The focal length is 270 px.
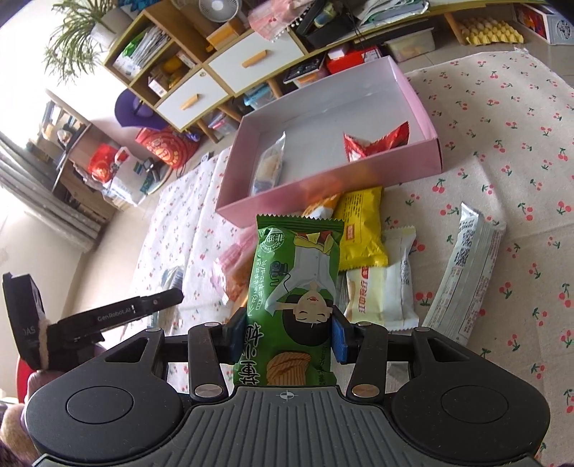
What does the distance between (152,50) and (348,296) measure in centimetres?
123.0

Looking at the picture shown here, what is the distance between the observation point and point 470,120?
0.718ft

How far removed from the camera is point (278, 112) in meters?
0.38

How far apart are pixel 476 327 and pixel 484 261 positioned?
0.156ft

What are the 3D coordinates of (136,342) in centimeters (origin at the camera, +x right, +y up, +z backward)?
(-5.1, -3.2, -7.6)

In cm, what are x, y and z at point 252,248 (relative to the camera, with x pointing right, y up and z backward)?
(-3.5, -0.1, -25.9)

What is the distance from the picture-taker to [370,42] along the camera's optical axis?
76.0cm

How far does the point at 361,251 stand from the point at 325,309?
102 mm

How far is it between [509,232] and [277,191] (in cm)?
22.0

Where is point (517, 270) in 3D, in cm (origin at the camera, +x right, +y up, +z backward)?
(17.2, -1.7, -14.6)

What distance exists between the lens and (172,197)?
0.52 metres

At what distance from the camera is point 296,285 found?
4.68 inches

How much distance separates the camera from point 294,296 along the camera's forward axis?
0.12 meters

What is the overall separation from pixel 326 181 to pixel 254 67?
3.172 ft

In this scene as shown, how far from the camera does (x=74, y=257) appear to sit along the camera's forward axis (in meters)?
2.00

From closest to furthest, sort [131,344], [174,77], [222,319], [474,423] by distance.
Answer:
[474,423] < [131,344] < [222,319] < [174,77]

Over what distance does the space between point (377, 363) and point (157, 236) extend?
507 millimetres

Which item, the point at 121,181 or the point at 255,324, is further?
the point at 121,181

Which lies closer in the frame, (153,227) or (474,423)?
(474,423)

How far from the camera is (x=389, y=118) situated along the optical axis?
286mm

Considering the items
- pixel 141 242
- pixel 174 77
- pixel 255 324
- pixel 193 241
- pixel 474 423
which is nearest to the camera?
pixel 474 423

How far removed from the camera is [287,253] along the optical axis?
0.411 feet
